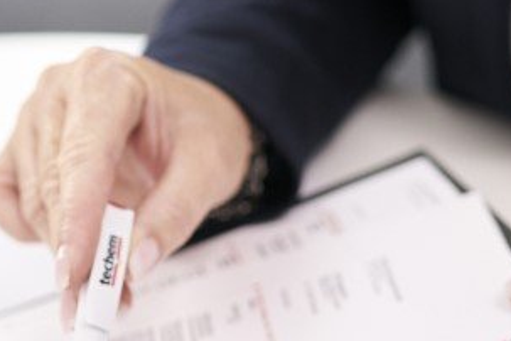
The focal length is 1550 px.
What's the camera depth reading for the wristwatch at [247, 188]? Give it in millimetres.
586 millimetres

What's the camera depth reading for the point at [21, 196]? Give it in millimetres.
561 millimetres

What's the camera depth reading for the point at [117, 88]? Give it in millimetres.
546 millimetres

